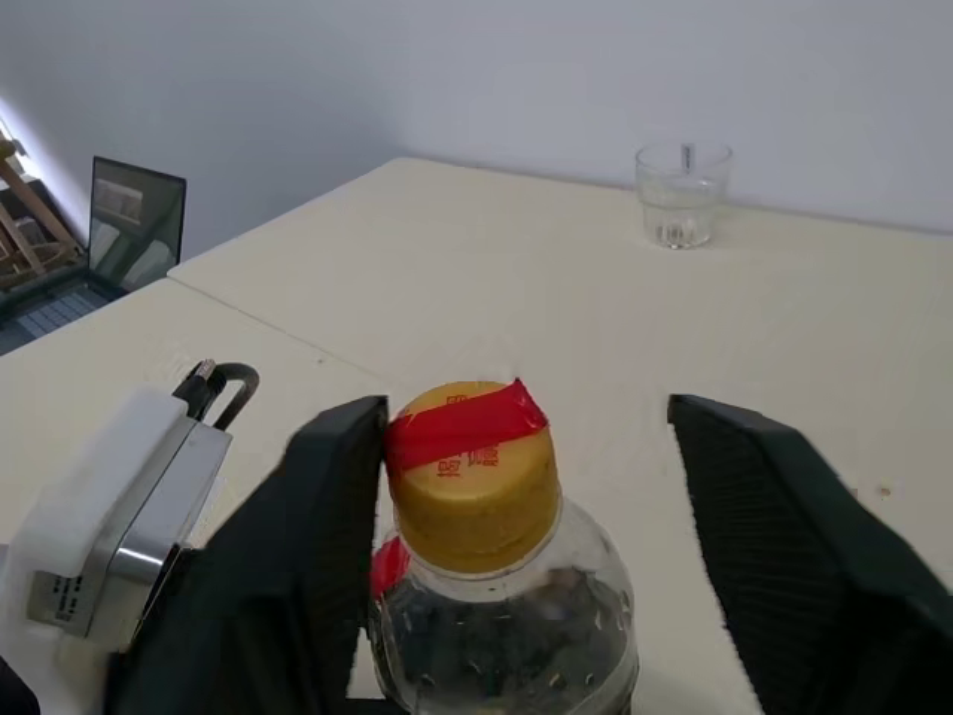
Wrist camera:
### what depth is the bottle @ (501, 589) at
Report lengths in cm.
10.4 cm

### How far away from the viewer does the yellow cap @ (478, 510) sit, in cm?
8.9 cm

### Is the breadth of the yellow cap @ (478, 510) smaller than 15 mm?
Nope

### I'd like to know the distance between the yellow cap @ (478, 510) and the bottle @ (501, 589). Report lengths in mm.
23 mm

